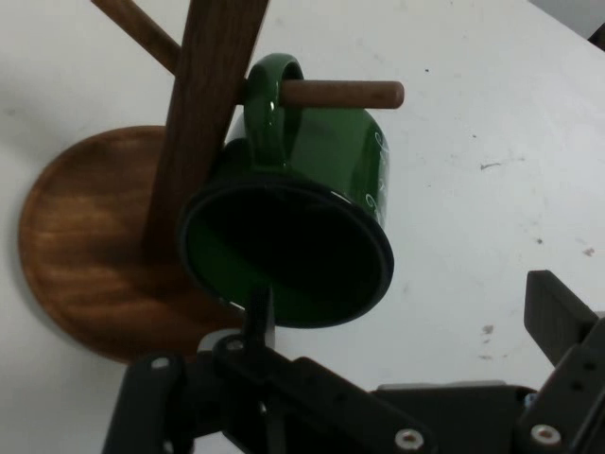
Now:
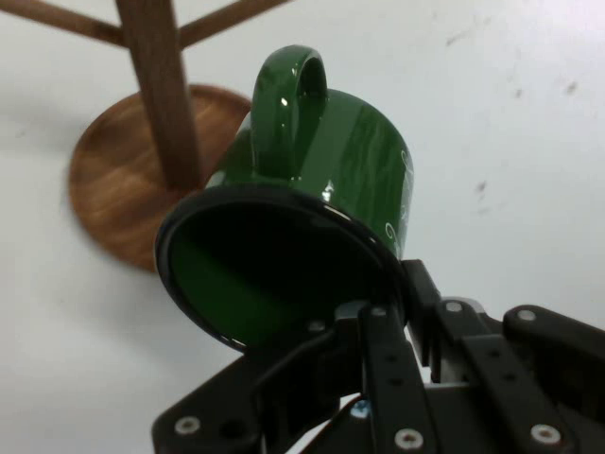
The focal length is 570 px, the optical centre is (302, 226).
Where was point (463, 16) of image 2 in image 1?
[499, 149]
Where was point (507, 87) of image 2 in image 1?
[528, 233]
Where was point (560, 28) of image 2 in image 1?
[585, 192]
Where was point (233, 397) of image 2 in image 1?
on the gripper
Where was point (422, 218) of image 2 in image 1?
[420, 345]
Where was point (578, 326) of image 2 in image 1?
on the gripper
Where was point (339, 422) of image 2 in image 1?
on the gripper
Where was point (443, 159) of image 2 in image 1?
[454, 287]
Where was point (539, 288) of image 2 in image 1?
out of view
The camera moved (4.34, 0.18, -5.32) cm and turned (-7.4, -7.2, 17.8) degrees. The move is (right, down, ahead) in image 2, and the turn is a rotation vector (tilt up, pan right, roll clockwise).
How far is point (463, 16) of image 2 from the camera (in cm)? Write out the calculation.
Same point in image 1: (499, 149)
Lens distortion: small
Corrected for the turn = (499, 149) rotated by (7.4, 7.2, -17.8) degrees = (542, -7)
Disparity in x = 542 - 463 = 79 px
Pixels from centre = 542 - 302 = 240 px
Depth = (focal length · move right - pixels from centre · move ahead) / disparity = (570 · 4.34 - 240 · (-5.32)) / 79 = (2473.8 - (-1276.8)) / 79 = 3750.6 / 79 = 47.5 cm
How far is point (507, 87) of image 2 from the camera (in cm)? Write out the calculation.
Same point in image 1: (528, 233)
Lens distortion: small
Corrected for the turn = (528, 233) rotated by (7.4, 7.2, -17.8) degrees = (598, 72)
Disparity in x = 598 - 507 = 91 px
Pixels from centre = 598 - 302 = 296 px
Depth = (focal length · move right - pixels from centre · move ahead) / disparity = (570 · 4.34 - 296 · (-5.32)) / 91 = (2473.8 - (-1574.72)) / 91 = 4048.52 / 91 = 44.5 cm
